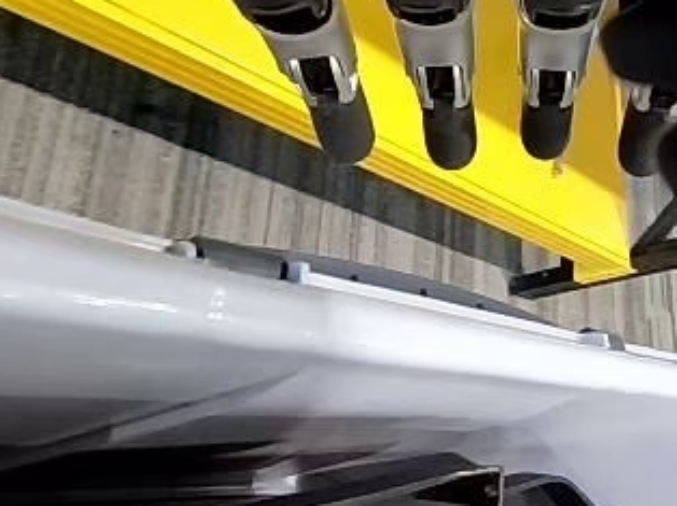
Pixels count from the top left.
What's farther from the viewpoint: the point at [667, 362] or the point at [531, 138]?

the point at [667, 362]

What depth would a depth sensor at the camera report for the point at [126, 85]?

546 mm

I'm wondering how far the point at [609, 308] is from the point at [173, 39].

651 mm

closest to cam between the point at [80, 181] and the point at [156, 9]?

the point at [156, 9]

Determine whether the point at [173, 39] is positioned farther from the camera than the point at [609, 308]. Reply YES or NO.

NO

distance from the point at [156, 9] to the point at [80, 181]?

148 mm

Distance between the point at [531, 138] and the point at [126, 85] please

426 mm

